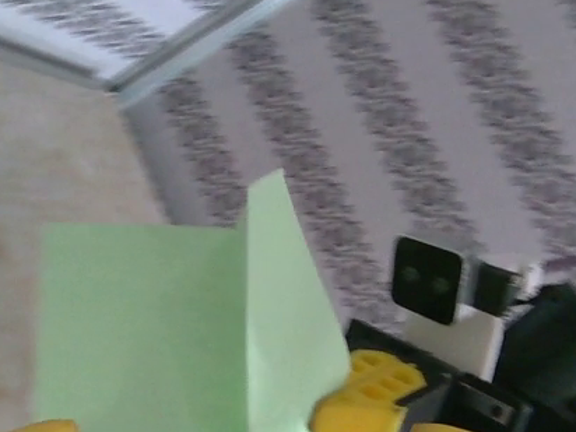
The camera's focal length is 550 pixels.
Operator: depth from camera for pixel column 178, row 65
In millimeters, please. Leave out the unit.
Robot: 848
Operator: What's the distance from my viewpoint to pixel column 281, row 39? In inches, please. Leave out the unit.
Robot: 32.2
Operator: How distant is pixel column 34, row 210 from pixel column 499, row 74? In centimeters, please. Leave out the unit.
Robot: 58.6
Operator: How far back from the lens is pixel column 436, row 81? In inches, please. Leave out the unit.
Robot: 29.8
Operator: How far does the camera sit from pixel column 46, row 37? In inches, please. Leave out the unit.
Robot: 26.7
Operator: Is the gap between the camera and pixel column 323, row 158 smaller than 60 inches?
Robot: Yes
